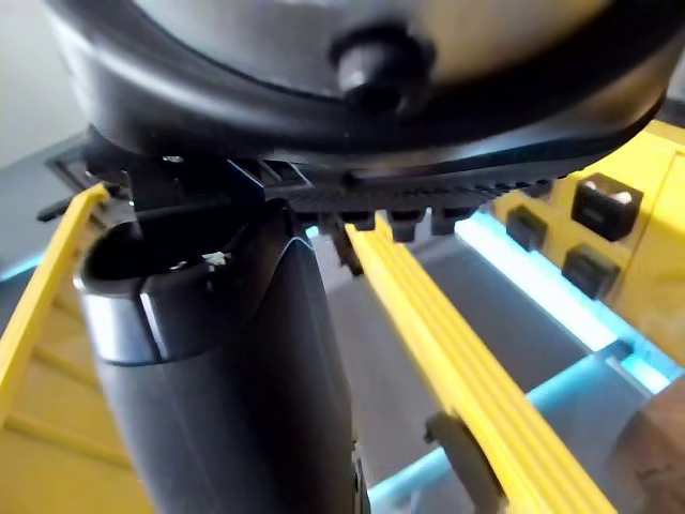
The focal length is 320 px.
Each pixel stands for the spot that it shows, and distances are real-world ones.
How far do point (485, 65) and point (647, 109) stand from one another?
3.5 cm

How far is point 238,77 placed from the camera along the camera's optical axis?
54 mm

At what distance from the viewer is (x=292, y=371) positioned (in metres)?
0.067

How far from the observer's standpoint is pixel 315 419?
72mm

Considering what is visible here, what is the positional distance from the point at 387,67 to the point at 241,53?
0.077ft

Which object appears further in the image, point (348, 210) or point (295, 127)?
point (348, 210)

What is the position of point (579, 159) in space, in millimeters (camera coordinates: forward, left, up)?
(69, -49, 22)

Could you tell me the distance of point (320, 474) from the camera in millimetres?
71

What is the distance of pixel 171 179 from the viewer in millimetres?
66

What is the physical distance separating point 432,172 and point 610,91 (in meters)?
0.032

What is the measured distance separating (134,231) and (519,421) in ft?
1.082

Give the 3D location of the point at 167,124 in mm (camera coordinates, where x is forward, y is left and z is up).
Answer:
(59, 33, 25)

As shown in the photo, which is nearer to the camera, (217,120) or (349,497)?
(217,120)

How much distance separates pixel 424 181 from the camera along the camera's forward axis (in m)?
0.074

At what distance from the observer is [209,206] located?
65 mm

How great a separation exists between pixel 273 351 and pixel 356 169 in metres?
0.040

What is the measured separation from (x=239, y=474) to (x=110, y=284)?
0.041 meters

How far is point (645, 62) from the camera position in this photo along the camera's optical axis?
51 mm

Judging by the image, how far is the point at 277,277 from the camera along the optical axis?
0.221 ft

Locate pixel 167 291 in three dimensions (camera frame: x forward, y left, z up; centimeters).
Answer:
(5.0, 2.8, -0.5)
